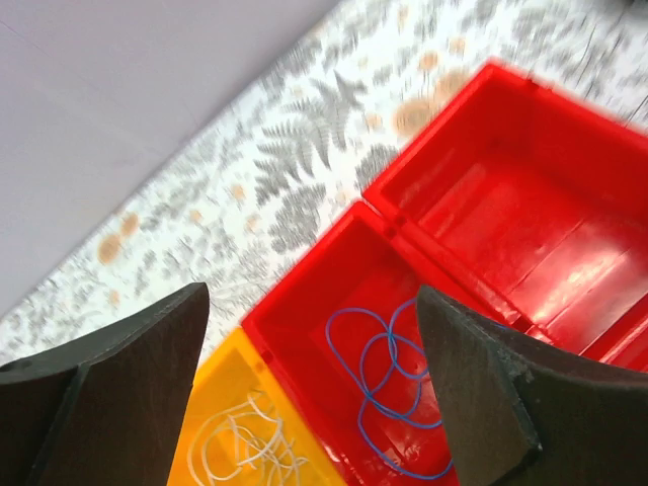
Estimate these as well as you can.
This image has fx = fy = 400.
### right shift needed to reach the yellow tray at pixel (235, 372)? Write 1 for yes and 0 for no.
0

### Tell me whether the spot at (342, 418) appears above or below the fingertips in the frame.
below

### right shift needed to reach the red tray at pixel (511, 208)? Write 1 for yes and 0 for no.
1

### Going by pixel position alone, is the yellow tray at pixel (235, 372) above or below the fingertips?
below

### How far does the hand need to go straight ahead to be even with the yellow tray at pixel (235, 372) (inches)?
1.3 in

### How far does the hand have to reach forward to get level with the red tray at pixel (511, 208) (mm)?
126 mm

